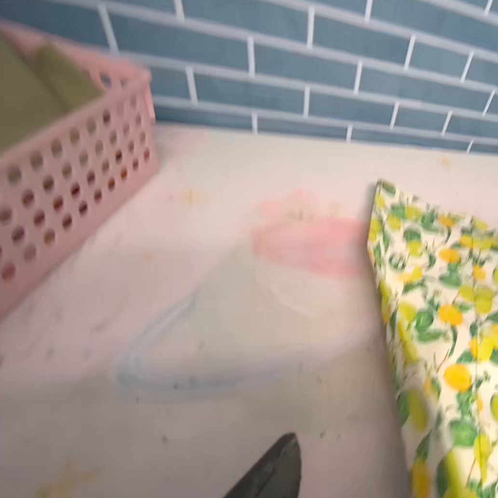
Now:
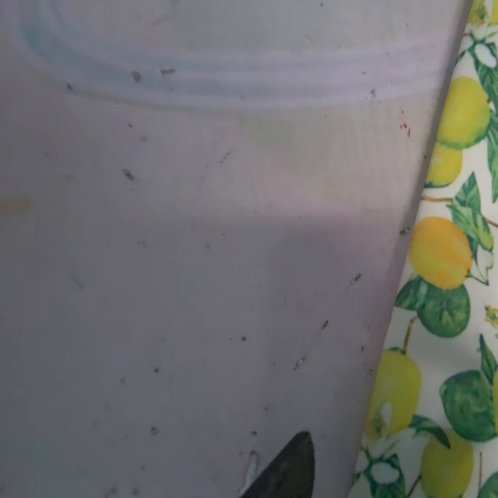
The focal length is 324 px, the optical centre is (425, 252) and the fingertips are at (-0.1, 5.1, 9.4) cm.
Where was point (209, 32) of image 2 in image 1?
[216, 356]
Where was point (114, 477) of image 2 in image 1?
out of view
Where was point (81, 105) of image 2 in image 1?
[142, 407]
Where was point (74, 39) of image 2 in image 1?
[144, 375]
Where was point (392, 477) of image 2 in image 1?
out of view
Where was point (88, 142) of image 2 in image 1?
[143, 426]
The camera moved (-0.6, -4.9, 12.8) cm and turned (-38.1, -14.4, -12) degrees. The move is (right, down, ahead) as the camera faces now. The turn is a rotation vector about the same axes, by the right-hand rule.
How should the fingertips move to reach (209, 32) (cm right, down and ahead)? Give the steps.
Match in image 1: (216, 356)
Lens distortion: small
Corrected for the turn = (216, 356) rotated by (38.1, 14.4, 12) degrees = (318, 97)
Shift in x = 318 − 209 = 109 px
Pixels from centre = 318 − 425 = -107 px
Depth = (focal length × move right − pixels from centre × move ahead) ÷ shift = (324 × (-0.6) − (-107) × 12.8) ÷ 109 = (-194.4 − (-1369.6)) ÷ 109 = 1175.2 ÷ 109 = 10.8 cm
Right of the camera ≈ -7.2 cm
Down from the camera ≈ -6.9 cm
Offset = (right, down, depth) − fingertips = (-7.2, -6.9, 10.8) − (-0.1, 5.1, 9.4) = (-7.1, -12.0, 1.4) cm
If I closed now, would that point be between the fingertips? no
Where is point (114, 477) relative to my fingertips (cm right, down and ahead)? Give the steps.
Match in image 1: out of view, so can't triangulate
Depth by eye ≈ 9.6 cm
Right of the camera ≈ -9.2 cm
Down from the camera ≈ 6.2 cm
Offset = (right, down, depth) − fingertips = (-9.2, 6.2, 9.6) − (-0.1, 5.1, 9.4) = (-9.1, 1.1, 0.2) cm
If I closed now, would that point be between the fingertips? no
